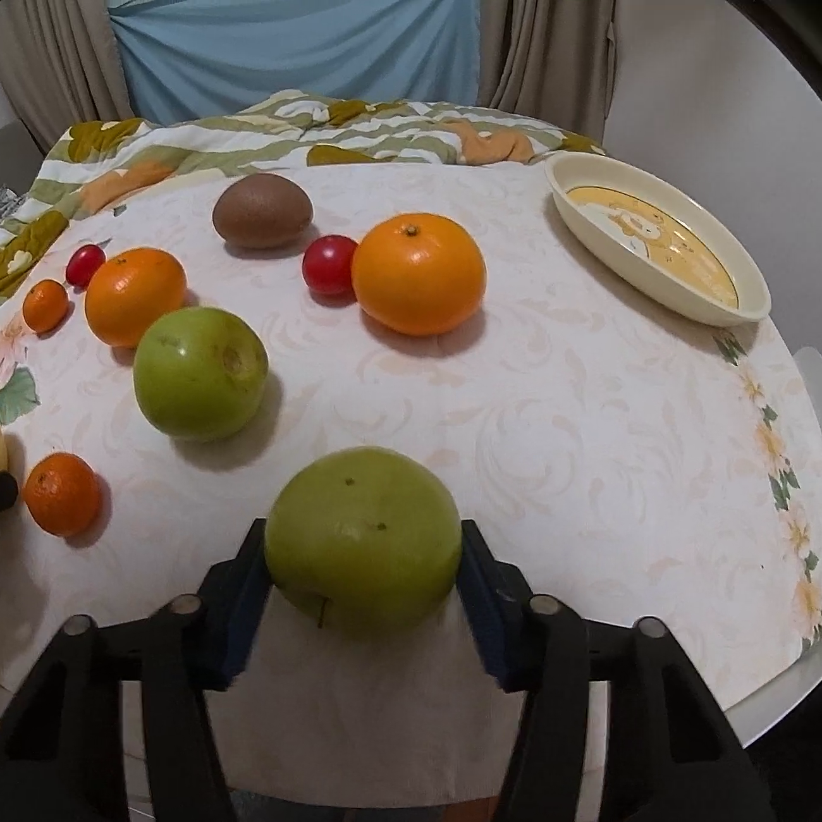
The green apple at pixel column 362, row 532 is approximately 4.9 cm in width.
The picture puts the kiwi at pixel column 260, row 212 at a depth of 18.8 cm.
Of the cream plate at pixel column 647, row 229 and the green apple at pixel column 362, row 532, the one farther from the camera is the cream plate.
